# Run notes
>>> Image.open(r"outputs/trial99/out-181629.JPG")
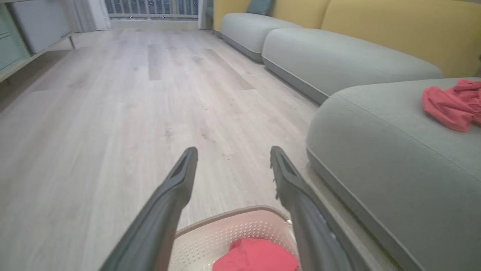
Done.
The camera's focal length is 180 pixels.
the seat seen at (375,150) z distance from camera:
47 centimeters
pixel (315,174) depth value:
76 centimeters
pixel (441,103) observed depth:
40 centimeters
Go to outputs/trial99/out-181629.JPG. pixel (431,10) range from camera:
103 centimeters
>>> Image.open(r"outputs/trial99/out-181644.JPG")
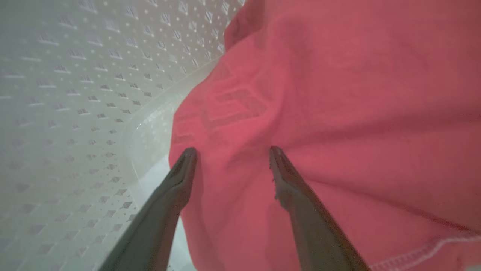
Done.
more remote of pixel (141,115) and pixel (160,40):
pixel (141,115)
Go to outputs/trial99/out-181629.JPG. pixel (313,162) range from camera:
71 centimeters
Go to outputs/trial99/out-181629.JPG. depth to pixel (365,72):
89 centimeters
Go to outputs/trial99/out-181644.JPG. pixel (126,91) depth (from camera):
15 centimeters
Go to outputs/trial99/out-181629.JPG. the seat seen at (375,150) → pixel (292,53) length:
109 centimeters
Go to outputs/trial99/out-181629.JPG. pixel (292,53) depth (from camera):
137 centimeters
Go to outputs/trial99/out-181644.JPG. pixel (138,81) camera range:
14 centimeters
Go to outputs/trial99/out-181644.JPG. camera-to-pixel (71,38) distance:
9 centimeters
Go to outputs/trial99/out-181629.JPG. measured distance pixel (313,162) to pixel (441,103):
40 centimeters
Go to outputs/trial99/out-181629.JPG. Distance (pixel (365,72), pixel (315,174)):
58 centimeters
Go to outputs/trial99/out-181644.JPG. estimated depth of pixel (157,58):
13 centimeters
